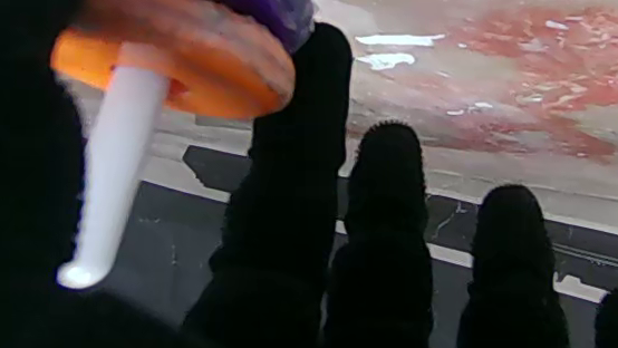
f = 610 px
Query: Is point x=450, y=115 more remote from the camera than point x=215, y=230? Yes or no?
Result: no
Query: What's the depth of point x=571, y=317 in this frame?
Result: 506 mm
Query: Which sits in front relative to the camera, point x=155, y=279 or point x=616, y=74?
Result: point x=616, y=74
